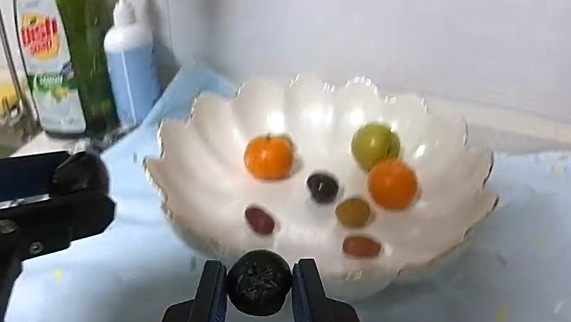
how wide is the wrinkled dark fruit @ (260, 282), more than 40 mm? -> No.
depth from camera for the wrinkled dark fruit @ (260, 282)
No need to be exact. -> 118 mm, roughly.
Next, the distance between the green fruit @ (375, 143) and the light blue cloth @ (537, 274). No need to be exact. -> 196 mm
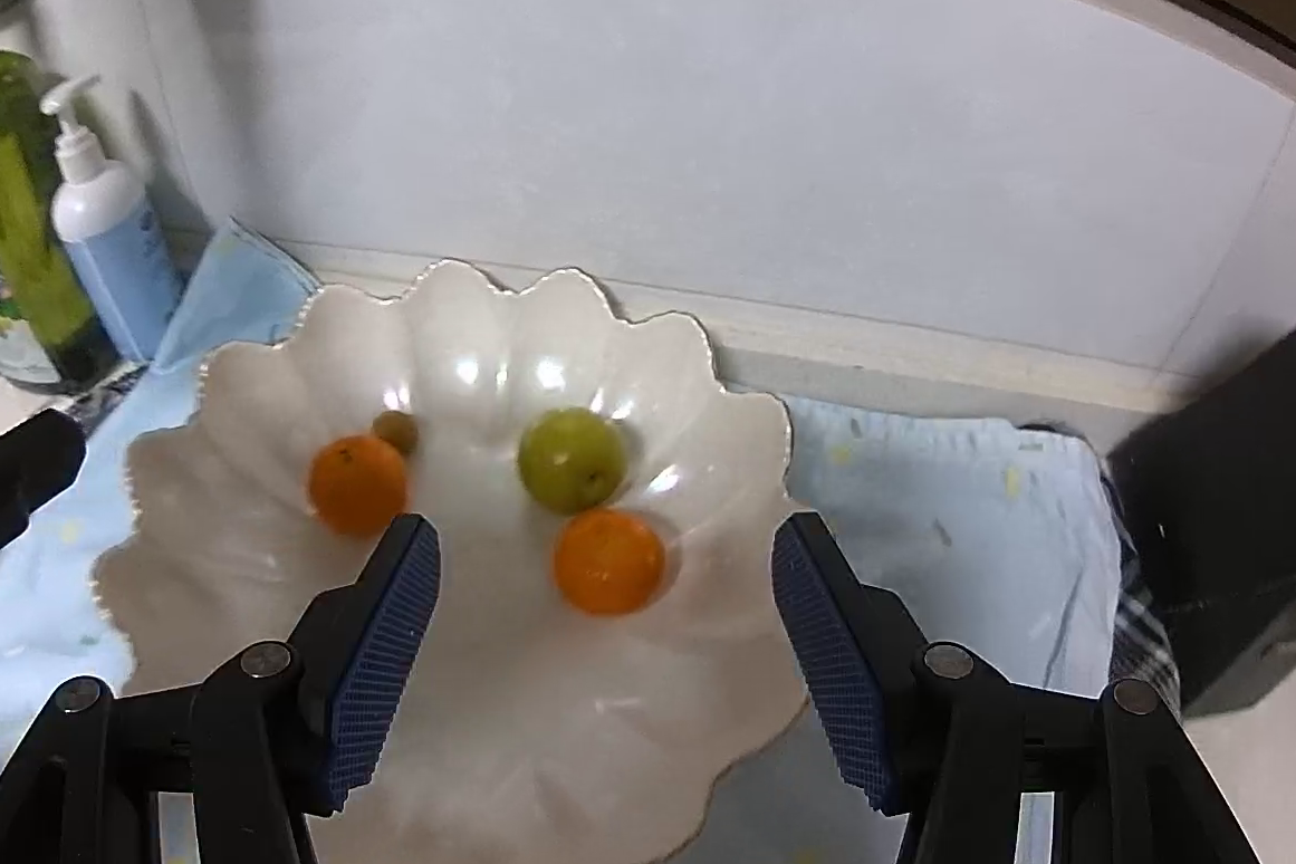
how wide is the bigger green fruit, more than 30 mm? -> Yes.
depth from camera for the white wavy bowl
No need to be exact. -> 262 mm, roughly.
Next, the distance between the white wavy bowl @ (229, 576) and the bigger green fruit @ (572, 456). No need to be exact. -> 167 mm
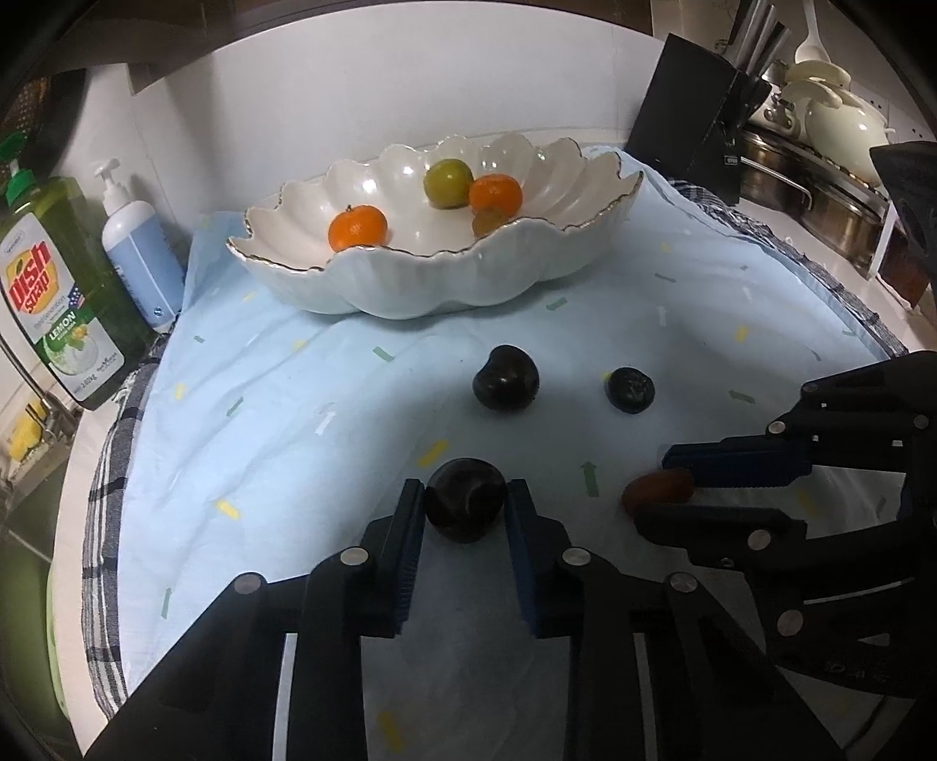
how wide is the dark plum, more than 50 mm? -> No.
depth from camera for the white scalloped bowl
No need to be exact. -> 149 mm, roughly.
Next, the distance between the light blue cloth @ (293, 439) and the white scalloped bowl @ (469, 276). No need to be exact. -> 111 mm
